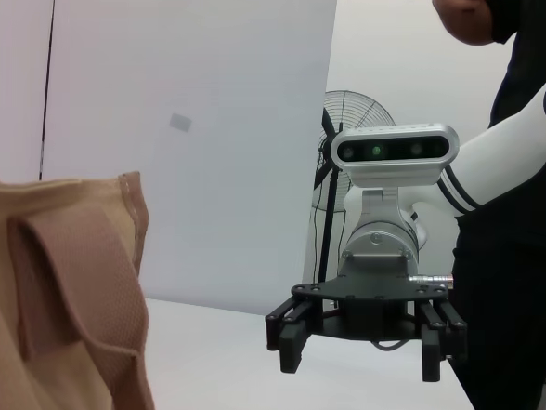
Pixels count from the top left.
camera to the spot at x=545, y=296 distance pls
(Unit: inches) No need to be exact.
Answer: About 35 inches.
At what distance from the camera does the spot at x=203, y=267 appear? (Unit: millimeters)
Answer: Roughly 859 millimeters from the viewpoint.
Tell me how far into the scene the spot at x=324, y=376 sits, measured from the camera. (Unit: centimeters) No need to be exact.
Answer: About 64 centimeters.
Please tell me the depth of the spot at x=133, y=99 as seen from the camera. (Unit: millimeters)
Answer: Somewhere near 834 millimeters.
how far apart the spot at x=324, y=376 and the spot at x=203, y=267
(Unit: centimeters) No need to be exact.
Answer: Looks like 29 centimeters.
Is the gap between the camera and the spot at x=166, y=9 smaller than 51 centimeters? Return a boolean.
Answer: False
